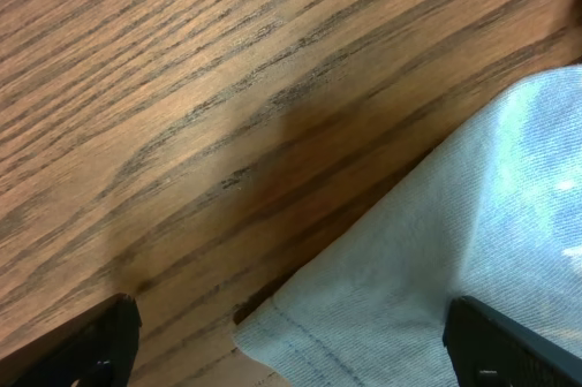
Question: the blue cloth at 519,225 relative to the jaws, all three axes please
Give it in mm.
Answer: 59 mm right, 20 mm up, 12 mm forward.

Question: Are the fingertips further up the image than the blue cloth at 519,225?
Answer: No.

